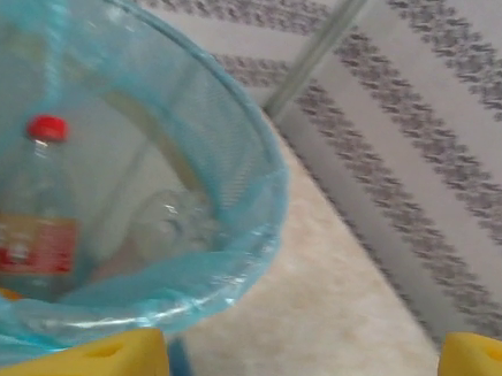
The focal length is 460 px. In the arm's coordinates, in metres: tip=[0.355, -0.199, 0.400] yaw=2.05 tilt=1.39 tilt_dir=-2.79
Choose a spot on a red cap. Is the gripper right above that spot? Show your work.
Red cap: pixel (45, 127)
Where the gripper would land: below the picture
Offset right in the picture ~ -0.111 m
Offset up in the picture ~ 0.266 m
Picture right, in the arm's axes = (cos(yaw), sin(yaw)) = (cos(2.05), sin(2.05)) = (-0.461, 0.887)
Picture up, in the arm's axes = (-sin(yaw), cos(yaw)) = (-0.887, -0.461)
Move = offset right * picture right + offset up * picture up = -0.111 * (-0.461, 0.887) + 0.266 * (-0.887, -0.461) = (-0.185, -0.221) m
Goal = tip + move = (0.355, -0.199) + (-0.185, -0.221) = (0.170, -0.420) m
Distance to move = sqrt((-0.185)**2 + (-0.221)**2) = 0.288 m
Lined up (within 0.02 m)? 0.288 >= 0.02, so no
